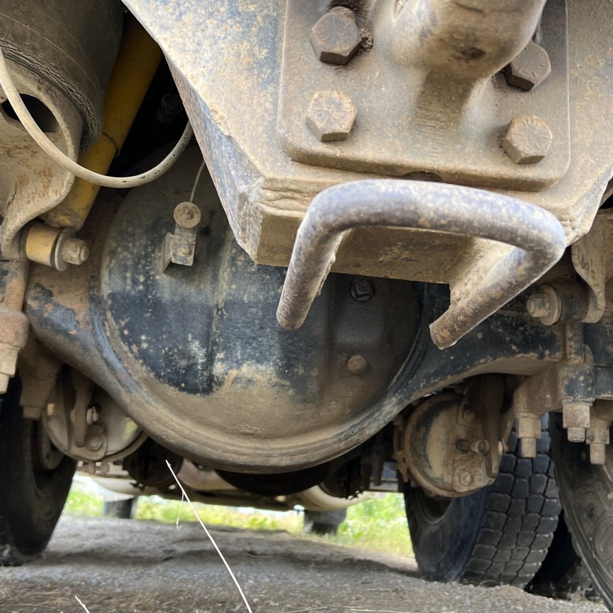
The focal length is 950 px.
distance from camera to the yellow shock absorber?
78.8 centimeters.

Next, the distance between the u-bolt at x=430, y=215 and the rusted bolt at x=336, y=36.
14.6 centimeters.

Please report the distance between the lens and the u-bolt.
52.3 centimeters.

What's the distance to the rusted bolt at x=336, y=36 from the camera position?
58.7 centimeters.

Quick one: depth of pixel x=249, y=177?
60.3 centimeters.

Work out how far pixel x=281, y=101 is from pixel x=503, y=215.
16.1 centimeters.

